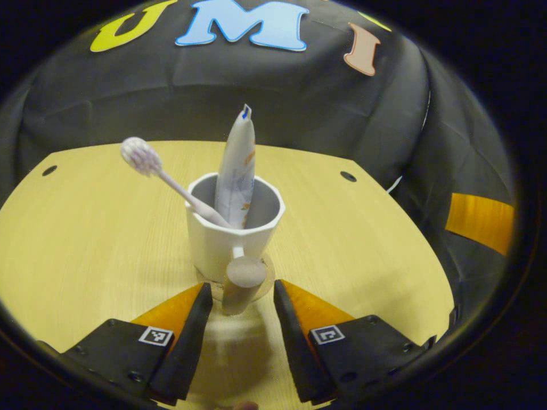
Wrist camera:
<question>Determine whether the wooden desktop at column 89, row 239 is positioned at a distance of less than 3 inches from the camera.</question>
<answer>Nope</answer>
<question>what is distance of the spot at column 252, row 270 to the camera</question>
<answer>4.3 inches</answer>
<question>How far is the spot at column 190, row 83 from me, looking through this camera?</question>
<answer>14.5 inches</answer>
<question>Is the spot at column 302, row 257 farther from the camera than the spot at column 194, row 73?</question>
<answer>Nope</answer>
